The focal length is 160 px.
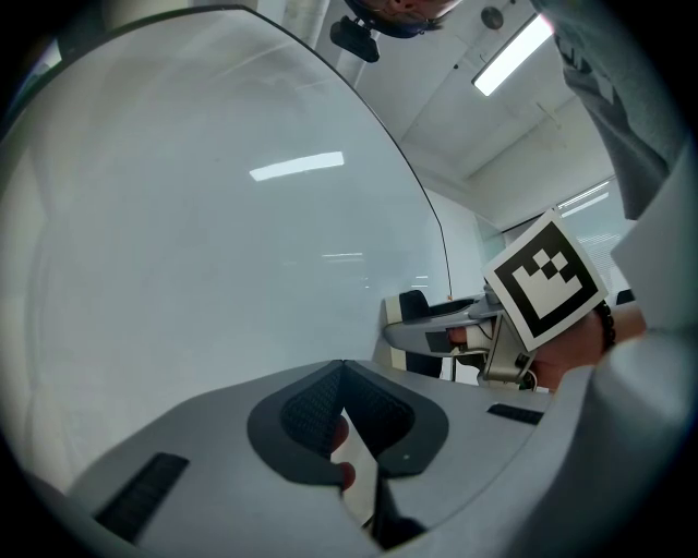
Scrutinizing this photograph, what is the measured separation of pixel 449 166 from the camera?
6.925 feet

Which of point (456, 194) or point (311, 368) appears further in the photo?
point (456, 194)

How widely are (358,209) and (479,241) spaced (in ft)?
7.411

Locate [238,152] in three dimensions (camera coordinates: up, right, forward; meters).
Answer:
(0.081, -0.071, 0.078)

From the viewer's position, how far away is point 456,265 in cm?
136.7

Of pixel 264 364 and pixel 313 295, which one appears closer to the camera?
pixel 264 364

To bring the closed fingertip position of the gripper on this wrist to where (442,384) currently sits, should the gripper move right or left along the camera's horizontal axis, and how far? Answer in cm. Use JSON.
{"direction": "right", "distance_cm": 3.8}

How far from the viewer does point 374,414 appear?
0.070m

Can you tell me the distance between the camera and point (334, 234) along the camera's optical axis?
142 mm

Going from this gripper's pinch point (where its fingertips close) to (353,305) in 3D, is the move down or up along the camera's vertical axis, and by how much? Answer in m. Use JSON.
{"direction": "up", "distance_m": 0.027}

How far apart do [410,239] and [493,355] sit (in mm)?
277

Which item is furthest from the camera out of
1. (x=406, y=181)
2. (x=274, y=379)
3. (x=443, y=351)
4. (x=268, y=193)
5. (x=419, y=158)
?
(x=419, y=158)

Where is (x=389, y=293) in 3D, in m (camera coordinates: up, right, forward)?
(-0.021, 0.054, 0.213)

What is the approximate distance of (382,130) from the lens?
34.5cm

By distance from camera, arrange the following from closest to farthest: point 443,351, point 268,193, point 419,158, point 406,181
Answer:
point 268,193 → point 443,351 → point 406,181 → point 419,158

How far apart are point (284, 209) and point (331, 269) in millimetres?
58

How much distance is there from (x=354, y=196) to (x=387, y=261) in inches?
3.72

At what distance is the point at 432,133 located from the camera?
1.655m

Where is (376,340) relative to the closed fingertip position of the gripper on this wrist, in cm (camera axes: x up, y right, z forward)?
(-1.7, 2.3, 6.4)

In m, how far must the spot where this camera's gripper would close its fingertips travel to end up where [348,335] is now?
0.031

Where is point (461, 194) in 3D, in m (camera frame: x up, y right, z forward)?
(1.309, 1.777, 2.123)

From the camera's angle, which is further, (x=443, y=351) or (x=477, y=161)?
(x=477, y=161)

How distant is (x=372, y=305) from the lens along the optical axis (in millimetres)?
176

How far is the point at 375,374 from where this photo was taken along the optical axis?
82mm

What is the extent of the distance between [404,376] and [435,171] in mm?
2754

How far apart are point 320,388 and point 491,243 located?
108.79 inches

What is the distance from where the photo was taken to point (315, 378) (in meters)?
0.076
